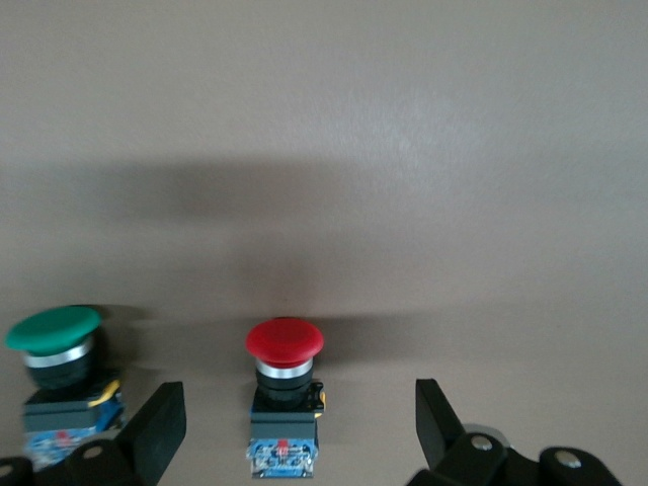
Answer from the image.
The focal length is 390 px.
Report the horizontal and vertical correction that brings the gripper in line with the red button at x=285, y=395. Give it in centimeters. left by 0.9 and down by 1.8
